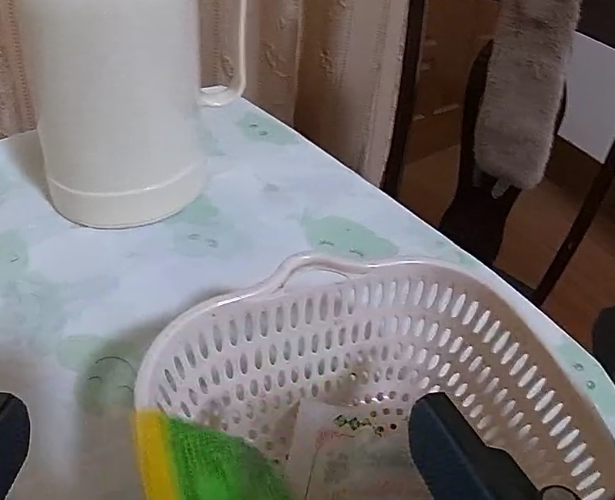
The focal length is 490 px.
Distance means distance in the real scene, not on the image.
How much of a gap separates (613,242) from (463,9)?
1082mm

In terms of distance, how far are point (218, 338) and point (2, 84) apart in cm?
73.4

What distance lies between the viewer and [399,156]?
0.849 meters

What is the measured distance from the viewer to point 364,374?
238mm

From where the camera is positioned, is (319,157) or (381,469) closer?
(381,469)

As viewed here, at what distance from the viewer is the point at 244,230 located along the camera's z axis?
0.337 metres

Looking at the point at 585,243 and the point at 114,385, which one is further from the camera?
the point at 585,243

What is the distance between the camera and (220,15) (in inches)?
35.90

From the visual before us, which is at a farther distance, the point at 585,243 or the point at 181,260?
the point at 585,243

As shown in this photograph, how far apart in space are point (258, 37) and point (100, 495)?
39.43 inches

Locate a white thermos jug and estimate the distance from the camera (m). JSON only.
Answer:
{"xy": [119, 53], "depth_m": 0.254}

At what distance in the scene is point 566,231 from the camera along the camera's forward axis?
5.721ft

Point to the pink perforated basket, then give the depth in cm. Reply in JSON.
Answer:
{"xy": [382, 268], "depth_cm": 21.8}

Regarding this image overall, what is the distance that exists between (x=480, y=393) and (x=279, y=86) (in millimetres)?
1036

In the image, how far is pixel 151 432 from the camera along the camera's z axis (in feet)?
0.465

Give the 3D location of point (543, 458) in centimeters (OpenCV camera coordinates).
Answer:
(10.6, 8.7, 18.1)

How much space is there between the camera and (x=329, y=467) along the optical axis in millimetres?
194

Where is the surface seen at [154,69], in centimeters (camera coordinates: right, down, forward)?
(-9.0, -11.1, 27.5)

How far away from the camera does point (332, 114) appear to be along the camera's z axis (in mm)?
1210
